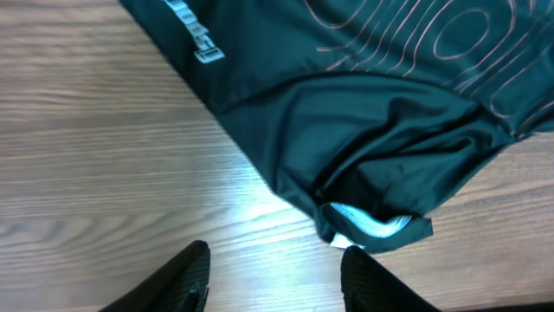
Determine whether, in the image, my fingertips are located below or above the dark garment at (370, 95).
below

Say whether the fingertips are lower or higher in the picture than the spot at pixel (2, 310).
higher

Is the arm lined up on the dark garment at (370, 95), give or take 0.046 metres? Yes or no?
no

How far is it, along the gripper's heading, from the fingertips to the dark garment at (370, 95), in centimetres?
13.0 centimetres

